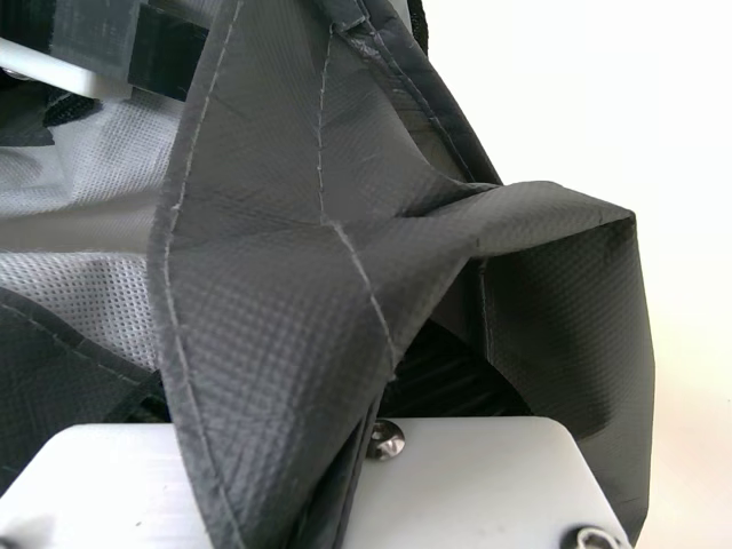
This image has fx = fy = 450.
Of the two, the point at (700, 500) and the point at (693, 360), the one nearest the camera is the point at (700, 500).
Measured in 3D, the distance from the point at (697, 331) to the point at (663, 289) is 0.043 metres.
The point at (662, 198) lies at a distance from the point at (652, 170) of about 0.026 metres.
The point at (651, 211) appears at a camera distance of 0.348 metres.
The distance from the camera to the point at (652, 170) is 0.322 metres.
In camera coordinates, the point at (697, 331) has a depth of 0.354 metres.
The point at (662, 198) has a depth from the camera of 0.333 metres.
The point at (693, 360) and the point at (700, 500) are 0.101 metres apart.
